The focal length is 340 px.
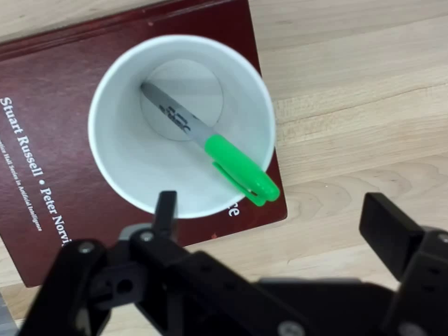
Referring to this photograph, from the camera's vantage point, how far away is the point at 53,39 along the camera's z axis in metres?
0.236

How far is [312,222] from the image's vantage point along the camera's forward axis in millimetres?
357

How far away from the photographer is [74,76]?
0.245 meters

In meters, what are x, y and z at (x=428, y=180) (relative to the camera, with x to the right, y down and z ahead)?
(0.206, 0.012, 0.358)

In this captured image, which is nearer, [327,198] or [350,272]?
[327,198]

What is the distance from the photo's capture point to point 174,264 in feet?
0.309

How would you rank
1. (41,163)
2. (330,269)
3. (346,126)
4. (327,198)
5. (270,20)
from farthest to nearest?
1. (330,269)
2. (327,198)
3. (346,126)
4. (270,20)
5. (41,163)

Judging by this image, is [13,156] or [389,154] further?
[389,154]

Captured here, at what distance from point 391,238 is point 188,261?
0.287 ft

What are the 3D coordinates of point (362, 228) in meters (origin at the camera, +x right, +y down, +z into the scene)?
(0.065, 0.028, 0.164)

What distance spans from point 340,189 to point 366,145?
0.049m

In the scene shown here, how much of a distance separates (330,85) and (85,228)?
0.817 ft

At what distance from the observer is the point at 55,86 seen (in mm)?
246

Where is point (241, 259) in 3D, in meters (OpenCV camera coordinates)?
(0.018, 0.096, 0.360)

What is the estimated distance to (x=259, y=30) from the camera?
0.289 meters

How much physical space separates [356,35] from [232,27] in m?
0.119

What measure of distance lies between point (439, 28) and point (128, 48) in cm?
26.7

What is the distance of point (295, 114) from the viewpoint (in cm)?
31.7

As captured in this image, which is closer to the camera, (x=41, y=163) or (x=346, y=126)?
(x=41, y=163)

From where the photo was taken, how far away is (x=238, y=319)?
7.3 cm

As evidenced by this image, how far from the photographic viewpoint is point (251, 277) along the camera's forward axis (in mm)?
370

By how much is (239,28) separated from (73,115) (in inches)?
5.51

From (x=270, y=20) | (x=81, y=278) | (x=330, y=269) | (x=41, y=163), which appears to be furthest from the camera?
(x=330, y=269)
